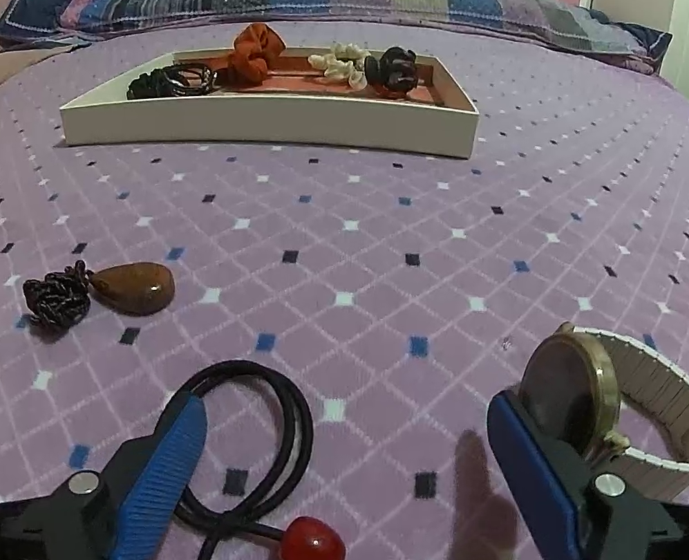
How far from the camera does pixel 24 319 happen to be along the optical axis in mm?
145

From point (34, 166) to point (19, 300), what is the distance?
0.573ft

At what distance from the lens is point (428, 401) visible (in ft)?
0.44

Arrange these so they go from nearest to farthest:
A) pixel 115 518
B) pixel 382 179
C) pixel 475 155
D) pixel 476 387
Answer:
pixel 115 518
pixel 476 387
pixel 382 179
pixel 475 155

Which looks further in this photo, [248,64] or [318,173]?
[248,64]

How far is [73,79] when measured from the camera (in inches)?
20.78

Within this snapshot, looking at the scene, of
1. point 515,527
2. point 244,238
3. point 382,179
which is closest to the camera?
point 515,527

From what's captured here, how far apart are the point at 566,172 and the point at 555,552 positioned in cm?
29.9

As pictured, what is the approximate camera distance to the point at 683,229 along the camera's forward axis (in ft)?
0.80

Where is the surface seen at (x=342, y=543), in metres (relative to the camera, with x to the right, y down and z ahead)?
(0.000, 0.065, 0.092)

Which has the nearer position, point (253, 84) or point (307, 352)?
point (307, 352)

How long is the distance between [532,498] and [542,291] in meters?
0.12

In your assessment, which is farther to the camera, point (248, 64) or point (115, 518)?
point (248, 64)

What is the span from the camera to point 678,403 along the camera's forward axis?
0.380ft

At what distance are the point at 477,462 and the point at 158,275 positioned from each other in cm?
13.5

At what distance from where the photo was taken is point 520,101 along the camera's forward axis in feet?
1.50

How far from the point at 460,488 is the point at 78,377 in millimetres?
133

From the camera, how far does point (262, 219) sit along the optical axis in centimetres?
21.0

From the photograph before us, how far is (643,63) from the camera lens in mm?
1037

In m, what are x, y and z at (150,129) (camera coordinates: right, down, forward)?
(-0.148, -0.115, 0.288)

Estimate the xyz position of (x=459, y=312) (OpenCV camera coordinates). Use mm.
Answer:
(45, 13, 164)

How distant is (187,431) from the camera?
0.10 m

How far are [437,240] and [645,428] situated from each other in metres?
0.13
